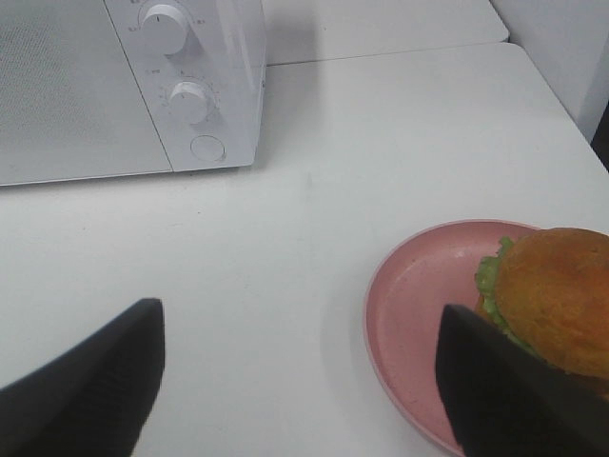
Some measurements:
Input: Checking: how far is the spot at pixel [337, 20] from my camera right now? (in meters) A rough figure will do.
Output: 0.76 meters.
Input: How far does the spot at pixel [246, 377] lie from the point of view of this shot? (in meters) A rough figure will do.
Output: 0.38 meters.
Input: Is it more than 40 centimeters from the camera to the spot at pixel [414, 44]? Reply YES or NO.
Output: YES.
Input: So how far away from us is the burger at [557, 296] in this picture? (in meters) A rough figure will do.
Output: 0.26 meters.
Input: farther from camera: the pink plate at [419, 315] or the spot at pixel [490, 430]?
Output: The pink plate at [419, 315].
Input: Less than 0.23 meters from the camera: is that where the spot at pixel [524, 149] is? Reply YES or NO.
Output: NO.
